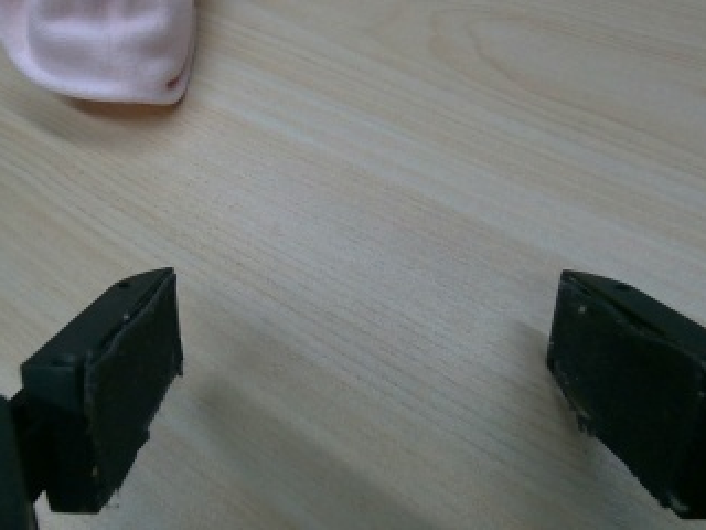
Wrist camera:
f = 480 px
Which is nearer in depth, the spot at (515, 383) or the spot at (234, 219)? spot at (515, 383)
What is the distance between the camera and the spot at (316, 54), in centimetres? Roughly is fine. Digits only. 16
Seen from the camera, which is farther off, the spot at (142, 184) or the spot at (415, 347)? spot at (142, 184)
